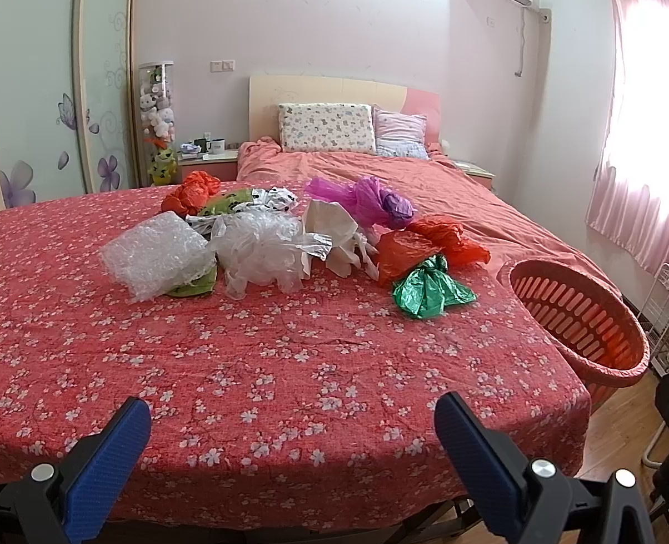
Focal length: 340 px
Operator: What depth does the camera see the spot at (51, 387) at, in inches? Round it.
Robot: Around 7 inches.
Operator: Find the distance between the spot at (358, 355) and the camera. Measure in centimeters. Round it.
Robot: Its depth is about 27 centimeters.
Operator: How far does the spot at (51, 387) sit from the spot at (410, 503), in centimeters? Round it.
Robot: Around 30 centimeters.
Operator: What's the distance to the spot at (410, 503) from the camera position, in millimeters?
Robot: Maybe 230 millimeters.
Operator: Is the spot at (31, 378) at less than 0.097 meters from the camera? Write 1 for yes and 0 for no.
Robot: 0
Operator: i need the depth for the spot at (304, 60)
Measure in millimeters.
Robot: It's 2235 millimeters away.
